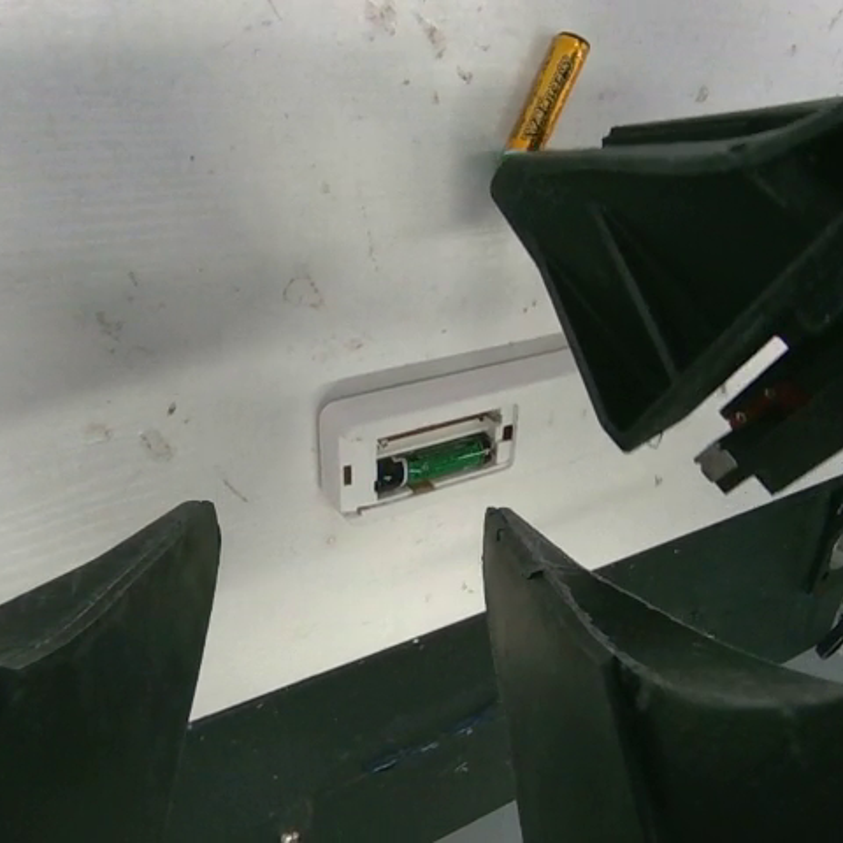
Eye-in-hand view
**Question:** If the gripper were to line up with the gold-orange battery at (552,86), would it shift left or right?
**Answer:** Right

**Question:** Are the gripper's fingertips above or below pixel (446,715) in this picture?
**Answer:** Above

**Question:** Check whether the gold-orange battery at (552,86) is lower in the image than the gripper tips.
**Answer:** No

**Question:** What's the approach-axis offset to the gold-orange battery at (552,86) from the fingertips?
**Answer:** 13.3 cm

